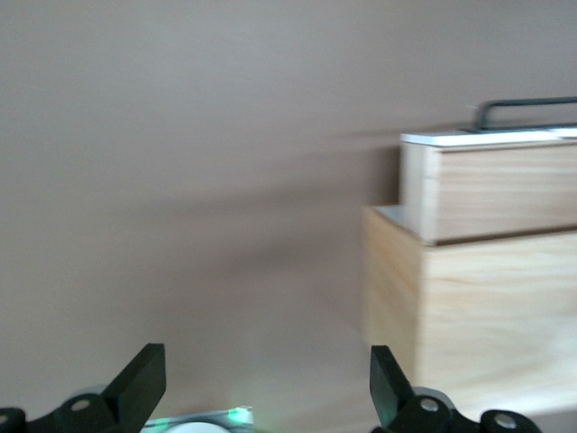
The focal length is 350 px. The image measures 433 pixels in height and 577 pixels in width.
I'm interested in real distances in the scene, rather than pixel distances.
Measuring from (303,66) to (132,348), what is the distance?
20.65 inches

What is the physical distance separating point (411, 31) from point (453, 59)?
0.264ft

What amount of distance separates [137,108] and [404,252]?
40.4 cm

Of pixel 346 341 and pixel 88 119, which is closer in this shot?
pixel 88 119

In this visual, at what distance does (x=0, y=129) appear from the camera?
1.513 ft

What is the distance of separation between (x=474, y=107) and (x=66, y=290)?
69.9cm

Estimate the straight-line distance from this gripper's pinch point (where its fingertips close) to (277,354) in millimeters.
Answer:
496

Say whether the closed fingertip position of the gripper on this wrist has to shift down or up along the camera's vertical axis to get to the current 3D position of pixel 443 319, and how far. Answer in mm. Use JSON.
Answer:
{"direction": "down", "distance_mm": 53}

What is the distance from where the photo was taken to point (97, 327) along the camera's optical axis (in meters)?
0.56

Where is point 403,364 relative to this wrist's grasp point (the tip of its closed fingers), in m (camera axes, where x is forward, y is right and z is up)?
(0.301, 0.160, -0.131)

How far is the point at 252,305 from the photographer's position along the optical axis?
0.59 meters

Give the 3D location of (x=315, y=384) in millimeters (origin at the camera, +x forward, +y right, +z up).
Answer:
(659, 45, -311)

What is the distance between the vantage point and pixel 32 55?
442 mm

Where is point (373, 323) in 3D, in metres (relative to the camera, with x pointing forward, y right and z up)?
(0.580, 0.137, -0.171)

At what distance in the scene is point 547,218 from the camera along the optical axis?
46.4cm

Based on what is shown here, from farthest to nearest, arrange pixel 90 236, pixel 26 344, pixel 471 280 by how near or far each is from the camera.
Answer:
pixel 26 344, pixel 90 236, pixel 471 280

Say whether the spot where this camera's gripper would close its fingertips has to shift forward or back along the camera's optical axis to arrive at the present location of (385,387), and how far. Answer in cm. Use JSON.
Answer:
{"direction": "back", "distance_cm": 4.1}

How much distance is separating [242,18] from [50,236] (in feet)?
1.36

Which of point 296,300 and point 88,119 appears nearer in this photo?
point 88,119

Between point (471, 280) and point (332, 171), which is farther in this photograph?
point (332, 171)

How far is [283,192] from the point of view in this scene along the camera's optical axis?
0.54m

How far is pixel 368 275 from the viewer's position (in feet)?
1.92

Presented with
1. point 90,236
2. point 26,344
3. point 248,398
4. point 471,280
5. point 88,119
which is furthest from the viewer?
point 248,398

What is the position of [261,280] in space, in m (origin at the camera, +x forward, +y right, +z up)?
(0.578, -0.049, -0.099)

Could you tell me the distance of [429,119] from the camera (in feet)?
1.78

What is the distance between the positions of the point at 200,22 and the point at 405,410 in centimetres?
50.0

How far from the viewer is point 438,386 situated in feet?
1.42
